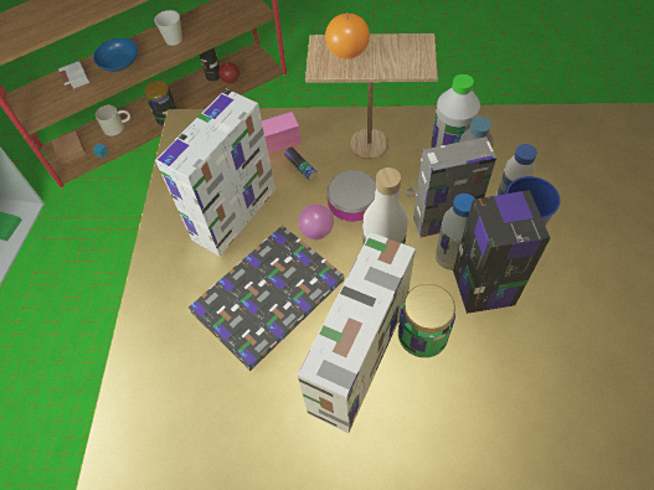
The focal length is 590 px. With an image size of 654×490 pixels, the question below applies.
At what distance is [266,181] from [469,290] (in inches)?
14.40

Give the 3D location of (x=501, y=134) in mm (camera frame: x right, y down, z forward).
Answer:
(309, -195, 1043)

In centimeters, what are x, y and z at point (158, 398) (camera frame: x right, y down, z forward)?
(-23.6, 21.6, 82.6)

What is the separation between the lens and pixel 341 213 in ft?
3.103

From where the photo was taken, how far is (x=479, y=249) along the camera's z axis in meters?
0.754

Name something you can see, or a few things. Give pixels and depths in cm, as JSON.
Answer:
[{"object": "ball", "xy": [315, 221], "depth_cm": 90.4}, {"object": "battery", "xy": [300, 164], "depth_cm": 100.5}, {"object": "box", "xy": [499, 251], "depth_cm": 71.9}]

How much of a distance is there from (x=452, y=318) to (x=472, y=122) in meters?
0.312

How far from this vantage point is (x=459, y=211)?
0.792 metres

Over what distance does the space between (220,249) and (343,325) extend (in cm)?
31.5

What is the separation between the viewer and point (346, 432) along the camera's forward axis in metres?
0.787

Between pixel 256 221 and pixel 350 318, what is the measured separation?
0.334 metres

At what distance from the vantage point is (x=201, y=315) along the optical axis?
0.869m

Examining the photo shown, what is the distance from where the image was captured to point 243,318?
2.833 feet

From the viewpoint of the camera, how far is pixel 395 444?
2.559 ft

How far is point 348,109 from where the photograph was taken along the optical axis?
1.091 m
